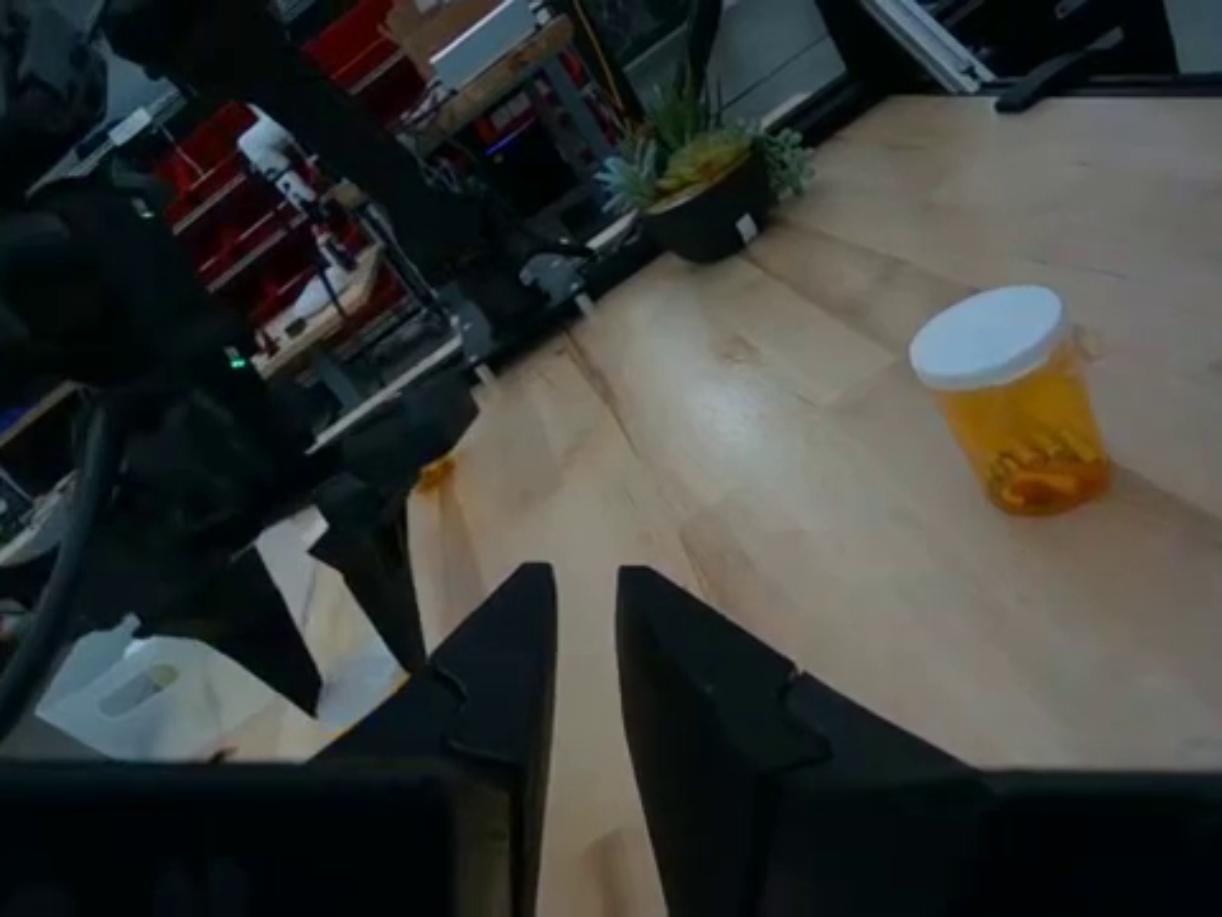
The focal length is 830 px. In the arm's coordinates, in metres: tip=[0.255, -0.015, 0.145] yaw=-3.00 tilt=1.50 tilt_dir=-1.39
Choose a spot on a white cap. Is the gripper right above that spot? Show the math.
White cap: at (986, 342)
Where the gripper would land: below the picture
Gap right in the picture ≈ 0.105 m
Gap up in the picture ≈ 0.157 m
Picture right, in the arm's axes = (cos(yaw), sin(yaw)) = (cos(-3.00), sin(-3.00)) = (-0.990, -0.141)
Picture up, in the arm's axes = (-sin(yaw), cos(yaw)) = (0.141, -0.990)
Move = gap right × picture right + gap up × picture up = 0.105 × (-0.990, -0.141) + 0.157 × (0.141, -0.990) = (-0.082, -0.170) m
Target = tip + move = (0.255, -0.015) + (-0.082, -0.170) = (0.173, -0.185) m
Distance to move = √((-0.082)² + (-0.170)²) = 0.189 m
Lined up (within 0.02 m)? 0.189 ≥ 0.02, so no
